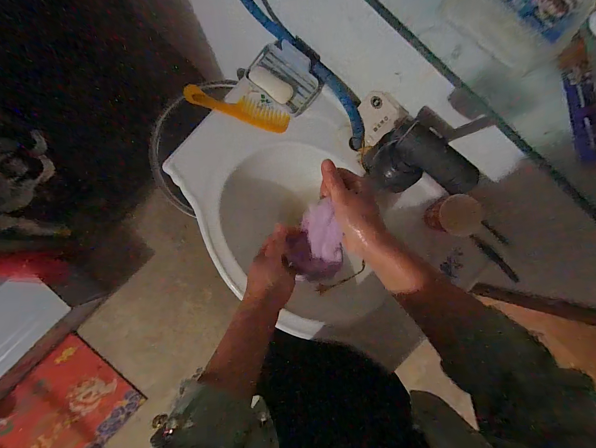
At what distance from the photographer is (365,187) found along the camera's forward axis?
33.8cm

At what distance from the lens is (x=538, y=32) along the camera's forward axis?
161 millimetres

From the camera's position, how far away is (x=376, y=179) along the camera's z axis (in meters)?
0.33

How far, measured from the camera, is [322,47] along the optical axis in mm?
481

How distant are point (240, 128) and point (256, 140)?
1.50 inches

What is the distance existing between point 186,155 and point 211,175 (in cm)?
5.6

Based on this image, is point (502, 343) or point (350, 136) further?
point (350, 136)

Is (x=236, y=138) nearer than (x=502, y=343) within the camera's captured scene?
No

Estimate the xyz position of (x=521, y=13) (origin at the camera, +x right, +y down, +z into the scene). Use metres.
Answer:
(0.132, -0.124, 0.160)

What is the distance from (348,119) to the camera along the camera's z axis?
1.675 feet

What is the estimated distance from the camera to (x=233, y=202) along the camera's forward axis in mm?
531

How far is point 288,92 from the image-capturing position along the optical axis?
514 millimetres

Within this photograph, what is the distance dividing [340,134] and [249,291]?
33.9 centimetres

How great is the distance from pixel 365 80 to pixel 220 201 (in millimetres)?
338

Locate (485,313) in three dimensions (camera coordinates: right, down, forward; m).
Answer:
(0.216, 0.104, 0.313)

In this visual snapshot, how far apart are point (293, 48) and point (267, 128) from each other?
149 millimetres

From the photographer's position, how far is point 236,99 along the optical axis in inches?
20.61

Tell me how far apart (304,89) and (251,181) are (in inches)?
7.89

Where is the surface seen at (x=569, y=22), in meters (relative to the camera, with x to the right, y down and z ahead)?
(0.161, -0.119, 0.160)

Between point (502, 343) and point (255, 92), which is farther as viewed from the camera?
point (255, 92)

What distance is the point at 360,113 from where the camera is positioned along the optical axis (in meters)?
0.50
